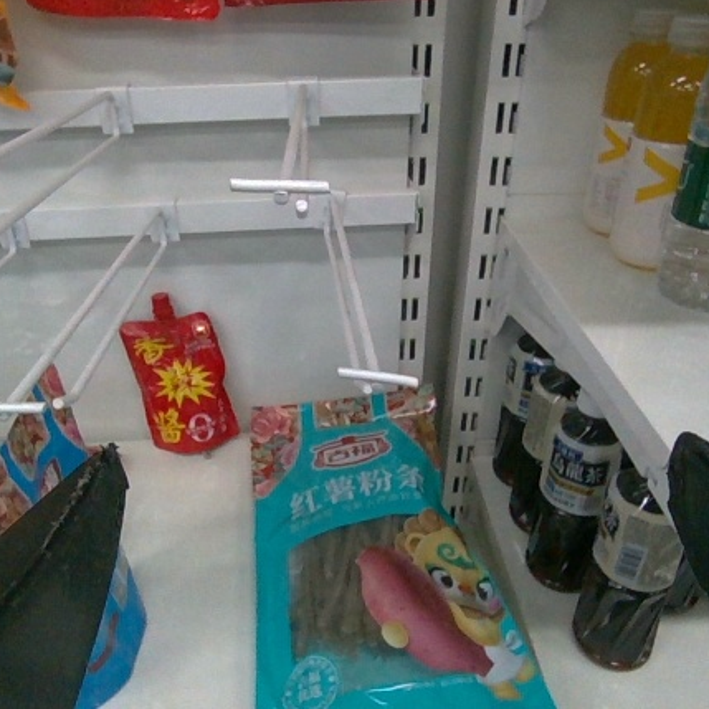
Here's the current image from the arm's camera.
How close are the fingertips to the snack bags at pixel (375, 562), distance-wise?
44.6 cm
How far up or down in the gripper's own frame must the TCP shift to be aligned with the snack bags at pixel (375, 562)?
34.9 cm down
